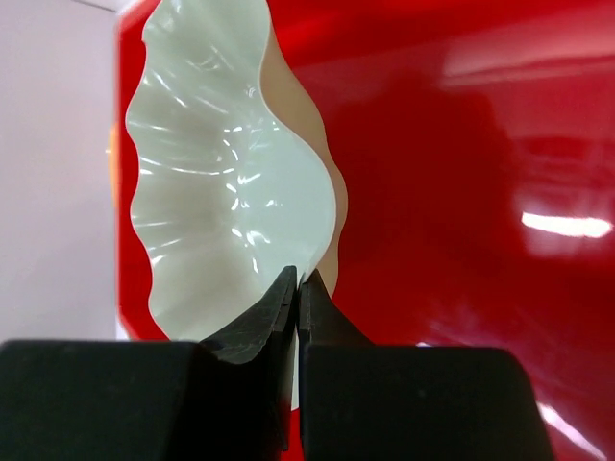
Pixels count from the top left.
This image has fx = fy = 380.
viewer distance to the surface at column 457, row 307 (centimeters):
18.0
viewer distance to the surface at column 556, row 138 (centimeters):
14.5
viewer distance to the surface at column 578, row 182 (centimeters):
14.0
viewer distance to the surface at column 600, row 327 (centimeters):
13.6
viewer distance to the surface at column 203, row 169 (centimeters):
23.1
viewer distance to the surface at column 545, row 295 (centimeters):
15.0
